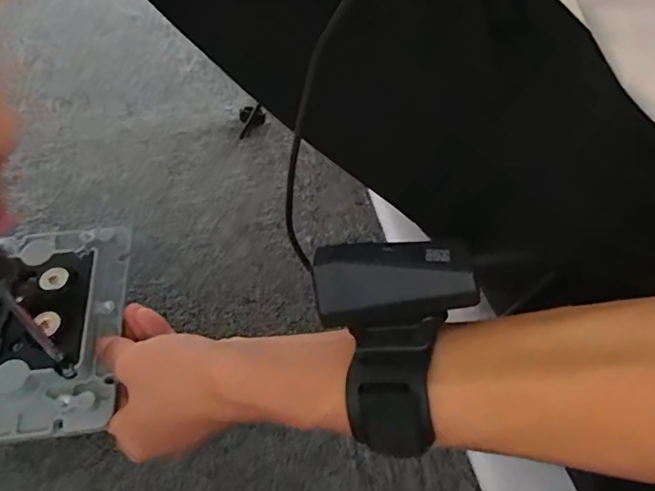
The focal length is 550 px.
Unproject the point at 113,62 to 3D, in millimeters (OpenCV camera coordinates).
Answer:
(-243, -208, 620)

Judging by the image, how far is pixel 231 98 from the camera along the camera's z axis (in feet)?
1.905

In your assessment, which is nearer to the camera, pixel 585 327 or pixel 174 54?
pixel 585 327

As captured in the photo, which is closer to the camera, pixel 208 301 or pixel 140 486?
pixel 140 486

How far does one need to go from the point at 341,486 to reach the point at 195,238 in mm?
233

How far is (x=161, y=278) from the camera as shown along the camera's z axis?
0.441 m

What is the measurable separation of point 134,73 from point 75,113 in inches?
3.35

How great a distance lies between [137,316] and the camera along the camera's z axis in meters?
0.363

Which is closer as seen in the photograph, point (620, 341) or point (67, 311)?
point (620, 341)

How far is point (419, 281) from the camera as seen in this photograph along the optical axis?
23.2 cm

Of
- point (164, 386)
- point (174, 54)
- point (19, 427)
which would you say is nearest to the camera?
point (164, 386)

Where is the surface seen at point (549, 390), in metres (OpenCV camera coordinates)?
(0.082, 0.053, 0.204)

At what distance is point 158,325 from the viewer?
355mm

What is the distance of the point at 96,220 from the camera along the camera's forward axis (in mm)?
473

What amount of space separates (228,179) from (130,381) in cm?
25.2

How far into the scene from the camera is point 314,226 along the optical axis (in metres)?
0.471

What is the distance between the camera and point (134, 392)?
0.960ft

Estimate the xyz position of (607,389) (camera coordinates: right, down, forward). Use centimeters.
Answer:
(9.8, 5.1, 19.4)

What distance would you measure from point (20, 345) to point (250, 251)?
18.2cm

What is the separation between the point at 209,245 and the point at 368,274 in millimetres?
254

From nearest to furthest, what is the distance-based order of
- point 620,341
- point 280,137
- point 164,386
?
point 620,341
point 164,386
point 280,137

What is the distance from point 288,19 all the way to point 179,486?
13.38 inches

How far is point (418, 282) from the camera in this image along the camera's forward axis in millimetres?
232
